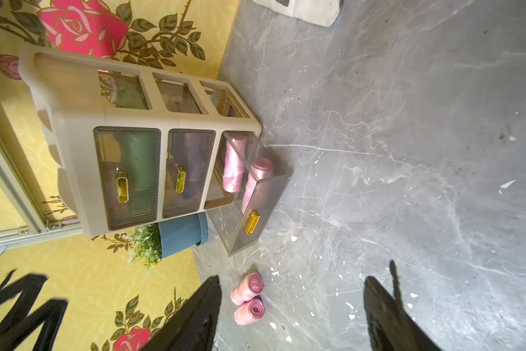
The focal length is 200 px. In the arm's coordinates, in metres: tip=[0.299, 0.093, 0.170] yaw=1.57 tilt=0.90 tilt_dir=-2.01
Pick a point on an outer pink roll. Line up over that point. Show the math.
Outer pink roll: pixel (251, 286)
Where the gripper would land: (412, 212)
Offset right in the image ≈ -0.270 m
Offset up in the image ≈ -0.206 m
Image right, in the arm's axes = (cos(yaw), sin(yaw)) = (cos(1.57), sin(1.57)) = (0.001, 1.000)
Image up, in the arm's axes = (-sin(yaw), cos(yaw)) = (-1.000, 0.001)
Move = offset right * image right + offset up * image up = -0.270 * (0.001, 1.000) + (-0.206) * (-1.000, 0.001) = (0.206, -0.270) m
Target = tip + move = (0.299, 0.093) + (0.206, -0.270) = (0.505, -0.177) m
Distance to move = sqrt(0.206^2 + (-0.270)^2) = 0.340 m
Lined up before the move (within 0.02 m)? 0.340 >= 0.02, so no
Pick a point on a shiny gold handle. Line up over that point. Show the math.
Shiny gold handle: pixel (121, 181)
Where the gripper would land: (412, 212)
Offset right in the image ≈ -0.293 m
Offset up in the image ≈ 0.014 m
Image right, in the arm's axes = (cos(yaw), sin(yaw)) = (cos(1.57), sin(1.57)) = (0.001, 1.000)
Image up, in the arm's axes = (-sin(yaw), cos(yaw)) = (-1.000, 0.001)
Move = offset right * image right + offset up * image up = -0.293 * (0.001, 1.000) + 0.014 * (-1.000, 0.001) = (-0.014, -0.293) m
Target = tip + move = (0.299, 0.093) + (-0.014, -0.293) = (0.285, -0.200) m
Distance to move = sqrt((-0.014)^2 + (-0.293)^2) = 0.293 m
Lined up before the move (within 0.02 m)? 0.293 >= 0.02, so no
